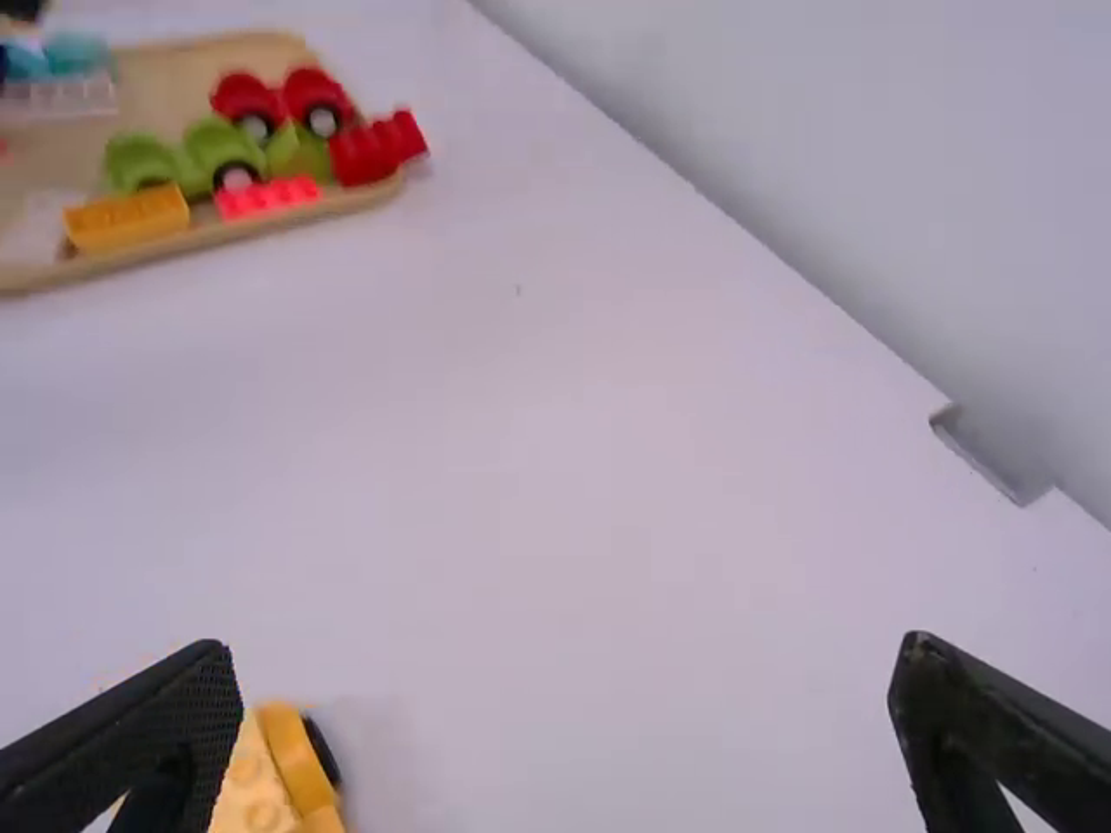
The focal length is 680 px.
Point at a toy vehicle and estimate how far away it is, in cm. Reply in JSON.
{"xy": [217, 157], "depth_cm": 42.6}
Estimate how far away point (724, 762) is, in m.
0.259
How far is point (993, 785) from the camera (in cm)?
8.0
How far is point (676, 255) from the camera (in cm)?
45.4
